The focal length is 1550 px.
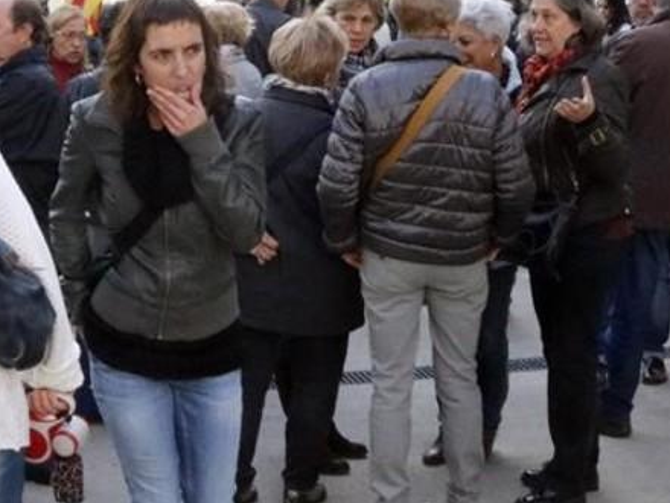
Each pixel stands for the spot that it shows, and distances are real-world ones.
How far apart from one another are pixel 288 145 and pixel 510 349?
123 inches

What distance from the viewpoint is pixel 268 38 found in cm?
819

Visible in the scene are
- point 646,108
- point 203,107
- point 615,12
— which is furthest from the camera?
point 615,12

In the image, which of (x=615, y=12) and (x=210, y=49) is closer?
(x=210, y=49)

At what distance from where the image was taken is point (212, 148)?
12.6ft

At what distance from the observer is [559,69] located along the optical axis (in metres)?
5.68

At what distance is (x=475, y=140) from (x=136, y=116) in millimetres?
1524

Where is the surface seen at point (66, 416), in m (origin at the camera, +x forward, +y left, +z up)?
(3.38, 0.59, -0.36)

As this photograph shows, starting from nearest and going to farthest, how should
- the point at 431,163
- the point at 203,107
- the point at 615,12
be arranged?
the point at 203,107, the point at 431,163, the point at 615,12

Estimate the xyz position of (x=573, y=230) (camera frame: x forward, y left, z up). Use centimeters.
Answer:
(574, -87, 8)

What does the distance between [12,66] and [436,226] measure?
1944 millimetres

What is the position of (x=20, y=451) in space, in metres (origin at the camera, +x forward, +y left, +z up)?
(3.10, 0.63, -0.40)

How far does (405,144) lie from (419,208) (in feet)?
0.72

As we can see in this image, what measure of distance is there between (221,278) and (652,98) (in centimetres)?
321

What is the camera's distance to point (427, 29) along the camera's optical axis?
532 cm

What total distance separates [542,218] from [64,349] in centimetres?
292

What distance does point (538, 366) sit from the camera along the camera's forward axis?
7.88 metres

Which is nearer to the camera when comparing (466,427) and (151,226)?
(151,226)

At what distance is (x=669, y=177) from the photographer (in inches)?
266

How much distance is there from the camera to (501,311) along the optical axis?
20.2 feet

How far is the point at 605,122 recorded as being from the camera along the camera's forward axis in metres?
5.68

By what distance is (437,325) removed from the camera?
5.41 metres

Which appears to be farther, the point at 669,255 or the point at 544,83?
the point at 669,255
